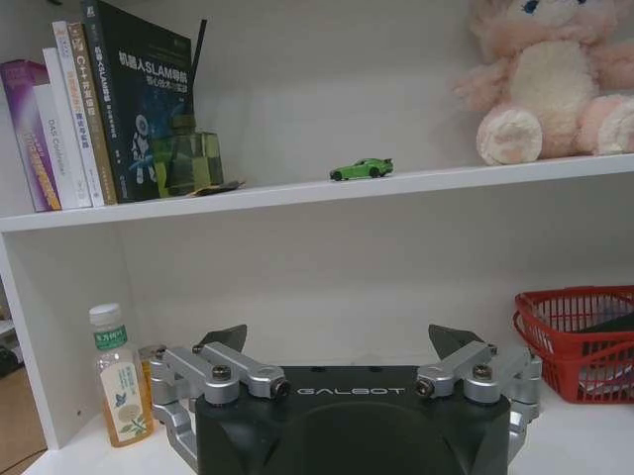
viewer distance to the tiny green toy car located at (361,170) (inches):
19.3
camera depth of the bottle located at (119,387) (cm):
54.5
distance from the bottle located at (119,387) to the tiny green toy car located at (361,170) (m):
0.449
